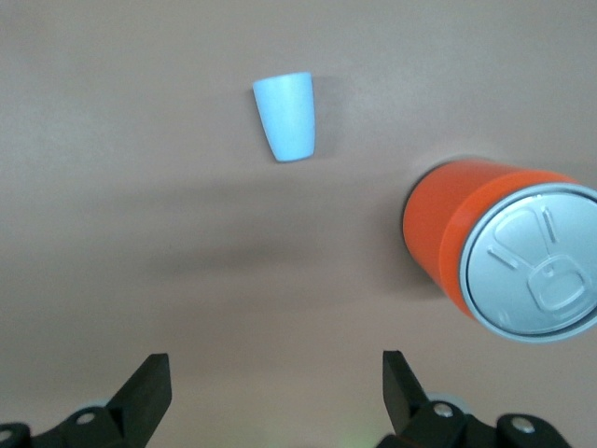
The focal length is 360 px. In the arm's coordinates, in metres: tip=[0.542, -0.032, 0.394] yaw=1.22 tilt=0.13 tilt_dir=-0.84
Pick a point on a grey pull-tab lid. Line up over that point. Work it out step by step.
Grey pull-tab lid: pixel (529, 254)
Going straight down, the gripper lands at: (307, 204)
Gap right in the picture ~ 0.222 m
Gap up in the picture ~ -0.013 m
Picture right, in the arm's axes = (cos(yaw), sin(yaw)) = (cos(1.22), sin(1.22)) = (0.344, 0.939)
Picture up, in the arm's axes = (-sin(yaw), cos(yaw)) = (-0.939, 0.344)
Move = gap right * picture right + gap up * picture up = 0.222 * (0.344, 0.939) + (-0.013) * (-0.939, 0.344) = (0.089, 0.204) m
Target = tip + move = (0.542, -0.032) + (0.089, 0.204) = (0.631, 0.172) m
Length of the move = sqrt(0.089**2 + 0.204**2) = 0.223 m
Already lined up (within 0.02 m)? 0.223 >= 0.02, so no
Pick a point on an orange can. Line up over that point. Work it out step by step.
Orange can: pixel (500, 233)
Going straight down, the gripper lands at: (307, 204)
Gap right in the picture ~ 0.192 m
Gap up in the picture ~ 0.007 m (as if seen from straight overhead; perspective puts the point's pixel below the landing spot)
Picture right, in the arm's axes = (cos(yaw), sin(yaw)) = (cos(1.22), sin(1.22)) = (0.344, 0.939)
Picture up, in the arm's axes = (-sin(yaw), cos(yaw)) = (-0.939, 0.344)
Move = gap right * picture right + gap up * picture up = 0.192 * (0.344, 0.939) + 0.007 * (-0.939, 0.344) = (0.059, 0.183) m
Target = tip + move = (0.542, -0.032) + (0.059, 0.183) = (0.601, 0.151) m
Length of the move = sqrt(0.059**2 + 0.183**2) = 0.192 m
Already lined up (within 0.02 m)? 0.192 >= 0.02, so no
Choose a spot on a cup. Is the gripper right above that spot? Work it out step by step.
Cup: pixel (284, 95)
Going straight down, the gripper lands at: (307, 204)
Gap right in the picture ~ -0.025 m
Gap up in the picture ~ 0.150 m
Picture right, in the arm's axes = (cos(yaw), sin(yaw)) = (cos(1.22), sin(1.22)) = (0.344, 0.939)
Picture up, in the arm's axes = (-sin(yaw), cos(yaw)) = (-0.939, 0.344)
Move = gap right * picture right + gap up * picture up = -0.025 * (0.344, 0.939) + 0.150 * (-0.939, 0.344) = (-0.149, 0.028) m
Target = tip + move = (0.542, -0.032) + (-0.149, 0.028) = (0.393, -0.004) m
Length of the move = sqrt((-0.149)**2 + 0.028**2) = 0.152 m
Lined up (within 0.02 m)? 0.152 >= 0.02, so no
